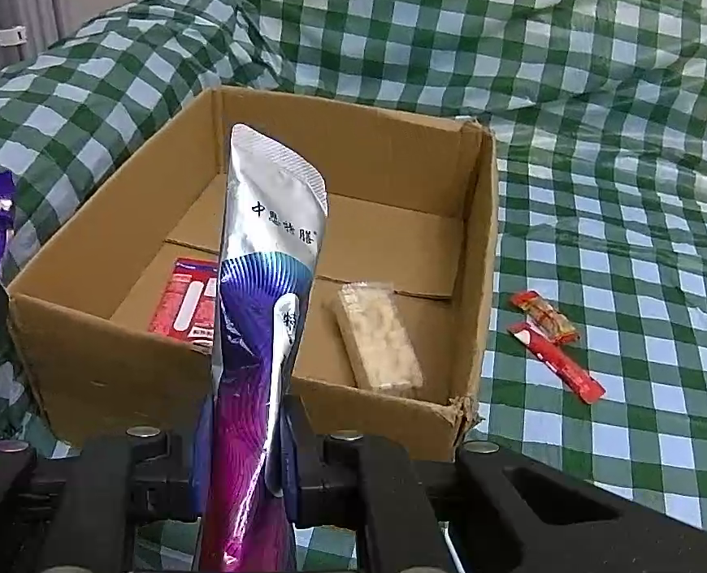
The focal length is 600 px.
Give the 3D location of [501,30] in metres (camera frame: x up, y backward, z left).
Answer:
(0.324, -0.722, -0.202)

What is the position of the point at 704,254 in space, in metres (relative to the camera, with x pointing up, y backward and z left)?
(0.032, -0.623, -0.413)

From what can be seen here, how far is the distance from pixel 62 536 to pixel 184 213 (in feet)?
1.724

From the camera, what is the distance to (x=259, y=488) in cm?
11.6

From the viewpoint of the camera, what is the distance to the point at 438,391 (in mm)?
430

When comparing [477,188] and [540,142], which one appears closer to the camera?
[477,188]

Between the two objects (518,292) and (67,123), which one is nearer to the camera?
(67,123)

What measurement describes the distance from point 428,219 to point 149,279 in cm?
27.3

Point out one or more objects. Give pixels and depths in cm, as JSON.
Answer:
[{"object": "tall silver-and-magenta pouch", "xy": [261, 338], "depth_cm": 13.4}]

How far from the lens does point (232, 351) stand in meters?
0.133

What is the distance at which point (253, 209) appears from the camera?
0.148 meters

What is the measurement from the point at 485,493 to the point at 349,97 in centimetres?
78.2

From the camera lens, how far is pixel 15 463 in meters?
0.078

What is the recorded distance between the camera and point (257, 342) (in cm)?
13.3

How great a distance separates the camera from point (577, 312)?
0.547m

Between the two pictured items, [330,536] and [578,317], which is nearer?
[330,536]

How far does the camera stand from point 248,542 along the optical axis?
109mm

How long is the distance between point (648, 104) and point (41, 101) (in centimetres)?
71.7
